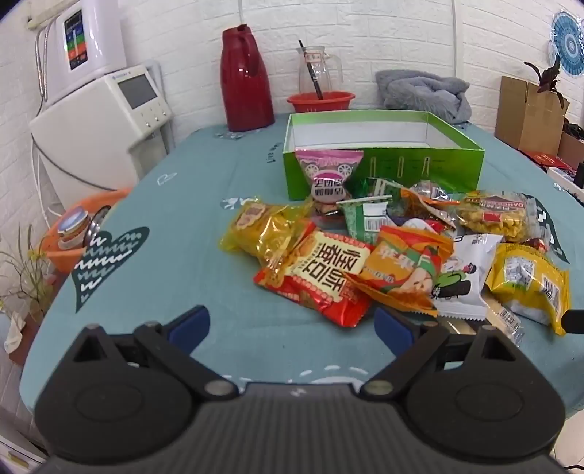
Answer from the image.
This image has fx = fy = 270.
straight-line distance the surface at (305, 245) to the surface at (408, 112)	38.6 centimetres
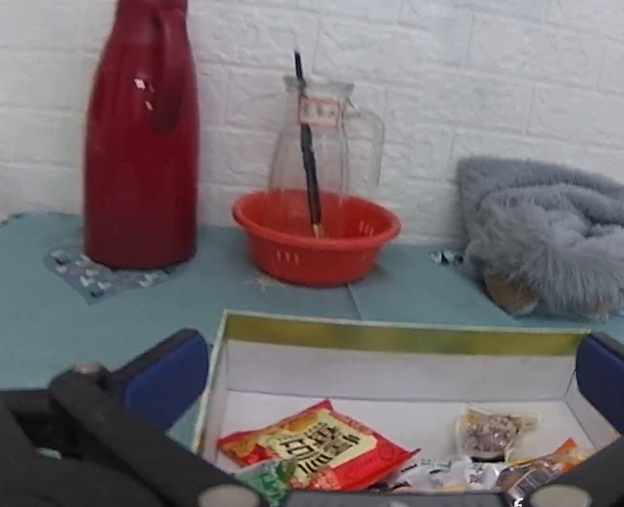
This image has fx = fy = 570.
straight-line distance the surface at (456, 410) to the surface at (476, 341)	5.8 centimetres
